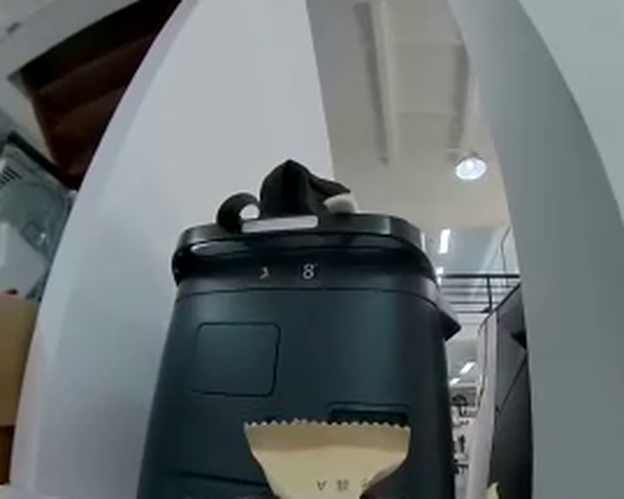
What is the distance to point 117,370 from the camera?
0.68 m

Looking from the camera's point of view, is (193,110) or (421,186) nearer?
(193,110)

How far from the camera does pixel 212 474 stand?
451mm

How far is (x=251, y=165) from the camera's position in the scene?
147.9 centimetres

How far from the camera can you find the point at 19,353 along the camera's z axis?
21.95 inches

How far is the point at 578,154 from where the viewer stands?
24.8 centimetres

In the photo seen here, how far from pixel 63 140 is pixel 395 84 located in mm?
4669

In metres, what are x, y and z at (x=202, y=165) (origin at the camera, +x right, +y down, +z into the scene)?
(-0.346, -0.273, 1.112)

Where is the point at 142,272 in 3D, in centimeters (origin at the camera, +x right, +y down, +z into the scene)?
(-40.8, 4.5, 80.3)

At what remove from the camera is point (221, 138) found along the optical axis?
124.6 cm

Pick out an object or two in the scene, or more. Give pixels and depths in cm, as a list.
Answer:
- brown paper wrapper (328, 497): 8.7 cm

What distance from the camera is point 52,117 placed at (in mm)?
1994

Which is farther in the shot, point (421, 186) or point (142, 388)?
point (421, 186)

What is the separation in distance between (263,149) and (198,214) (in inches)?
26.22

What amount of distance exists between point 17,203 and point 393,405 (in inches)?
64.79

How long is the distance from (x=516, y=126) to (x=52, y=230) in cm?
175.9

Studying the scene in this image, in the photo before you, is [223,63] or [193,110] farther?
[223,63]

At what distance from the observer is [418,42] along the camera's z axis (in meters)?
4.69
